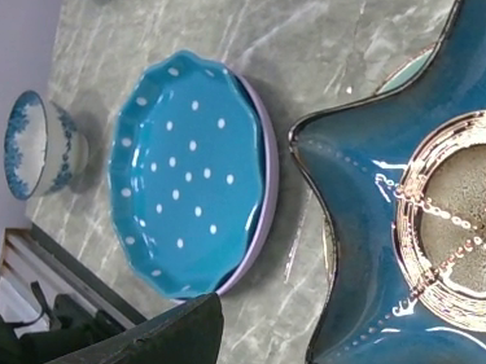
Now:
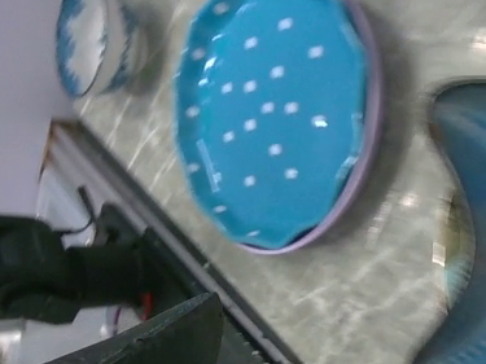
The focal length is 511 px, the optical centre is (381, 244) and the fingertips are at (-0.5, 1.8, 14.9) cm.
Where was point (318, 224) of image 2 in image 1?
[237, 268]
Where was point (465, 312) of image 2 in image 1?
[347, 305]
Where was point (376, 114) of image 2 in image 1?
[272, 165]
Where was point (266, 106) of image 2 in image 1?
[187, 176]
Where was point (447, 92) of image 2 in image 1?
[302, 126]
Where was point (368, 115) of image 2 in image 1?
[266, 167]
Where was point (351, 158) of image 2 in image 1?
[258, 205]
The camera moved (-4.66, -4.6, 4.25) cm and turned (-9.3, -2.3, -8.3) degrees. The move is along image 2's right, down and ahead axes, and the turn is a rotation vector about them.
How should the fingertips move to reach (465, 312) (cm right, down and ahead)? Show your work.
Match in image 1: (347, 305)
Lens distortion: small
With the camera's turn undone = (347, 305) rotated by (9.3, 2.3, 8.3) degrees = (365, 218)
Parallax in x = 365 - 465 = -100 px
Pixels from centre = 365 - 381 = -16 px
Depth = (focal length * move right - pixels from centre * move ahead) / parallax = (511 * (-4.66) - (-16) * 4.25) / (-100) = (-2381.26 - (-68)) / (-100) = -2313.26 / (-100) = 23.1 cm
Right of the camera = (x - centre x) * depth / focal length = (465 - 381) * 23.1 / 511 = 3.8 cm
Down from the camera = (y - centre y) * depth / focal length = (312 - 244) * 23.1 / 511 = 3.1 cm
From the fingertips = (right, down, depth) - fingertips = (3.8, 3.1, 23.1) - (-0.5, 1.8, 14.9) = (4.3, 1.3, 8.2) cm
Would the fingertips close on that exact spot? no
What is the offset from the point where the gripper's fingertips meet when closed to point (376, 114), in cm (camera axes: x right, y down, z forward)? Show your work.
Match in image 1: (272, 165)
Lens distortion: small
With the camera's turn undone = (272, 165) rotated by (9.3, 2.3, 8.3) degrees = (308, 64)
Parallax in x = 308 - 376 = -68 px
Pixels from centre = 308 - 381 = -73 px
Depth = (focal length * move right - pixels from centre * move ahead) / parallax = (511 * (-4.66) - (-73) * 4.25) / (-68) = (-2381.26 - (-310.25)) / (-68) = -2071.01 / (-68) = 30.5 cm
Right of the camera = (x - centre x) * depth / focal length = (376 - 381) * 30.5 / 511 = -0.3 cm
Down from the camera = (y - centre y) * depth / focal length = (114 - 244) * 30.5 / 511 = -7.8 cm
From the fingertips = (right, down, depth) - fingertips = (-0.3, -7.8, 30.5) - (-0.5, 1.8, 14.9) = (0.2, -9.6, 15.6) cm
Would the fingertips close on that exact spot? no
